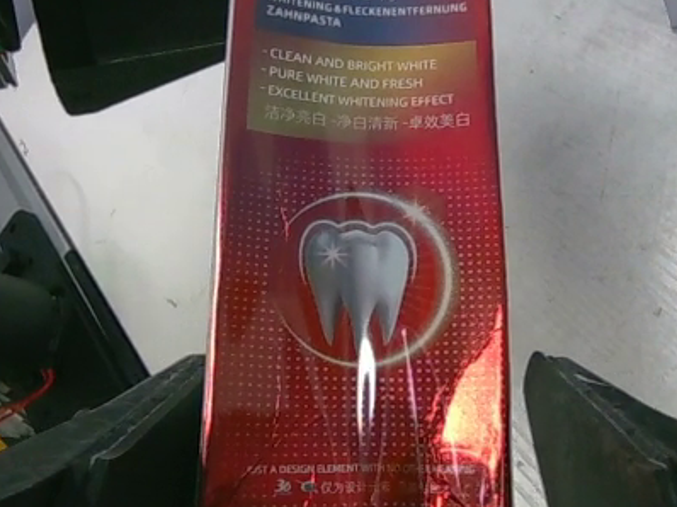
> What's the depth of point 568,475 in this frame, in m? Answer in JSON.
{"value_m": 0.126}
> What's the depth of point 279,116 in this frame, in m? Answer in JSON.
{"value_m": 0.131}
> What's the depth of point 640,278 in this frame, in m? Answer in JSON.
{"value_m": 0.240}
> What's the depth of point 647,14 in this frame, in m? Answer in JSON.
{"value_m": 0.268}
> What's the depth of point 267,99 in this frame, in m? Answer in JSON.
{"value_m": 0.132}
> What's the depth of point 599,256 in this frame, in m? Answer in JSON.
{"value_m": 0.251}
